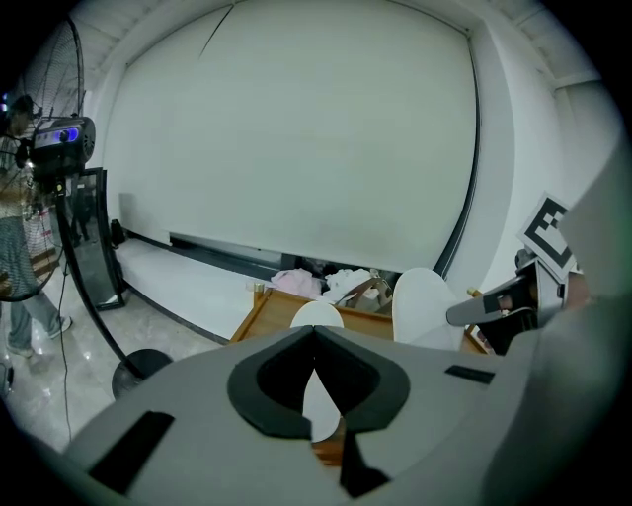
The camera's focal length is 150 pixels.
Query: depth from camera for the surface at (337,237)
Answer in centimeters. Tell me briefly.
Result: Looks like 69.8 cm.
Query: How far off is the surface at (207,249) from the surface at (312,247), in centimeters? Tell me briefly.
Result: Around 82.2 cm, point to point.
Query: Tell me the distance from the viewpoint to the surface at (255,191). Answer in centimeters. Tell me briefly.
Result: Roughly 62.3 cm from the viewpoint.
Query: Does the surface at (236,272) or the surface at (418,193) sit farther from the camera? Tell me briefly.
Result: The surface at (236,272), it's more distant.
Query: Which is farther out, the surface at (207,249) or the surface at (312,247)? Tell me briefly.
Result: the surface at (207,249)
